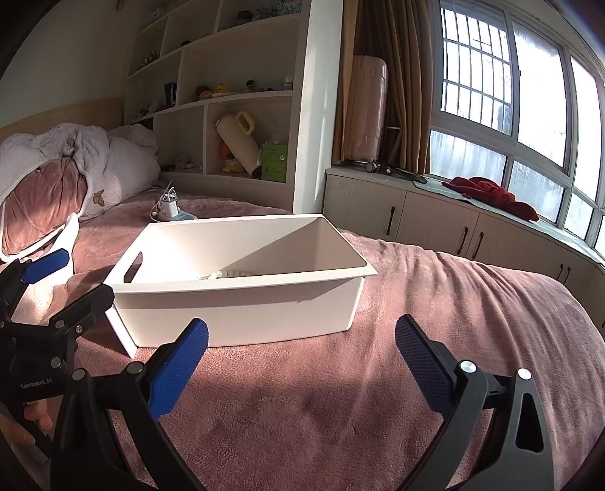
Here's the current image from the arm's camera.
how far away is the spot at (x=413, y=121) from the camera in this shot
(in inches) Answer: Relative to the camera, the spot at (x=413, y=121) sits at a depth of 40.9 in.
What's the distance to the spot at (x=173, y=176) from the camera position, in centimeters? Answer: The range from the camera to the spot at (x=173, y=176) is 86.1 cm.
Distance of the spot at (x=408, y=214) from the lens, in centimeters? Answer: The z-distance from the camera to the spot at (x=408, y=214) is 91.7 cm.
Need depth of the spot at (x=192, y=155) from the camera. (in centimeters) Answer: The estimated depth of the spot at (x=192, y=155) from the camera is 95.8 cm.
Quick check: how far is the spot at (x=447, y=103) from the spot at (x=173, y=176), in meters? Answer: Measured point to point, the spot at (x=447, y=103) and the spot at (x=173, y=176) are 1.926 m apart.
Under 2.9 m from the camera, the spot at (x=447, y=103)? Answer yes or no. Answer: Yes.
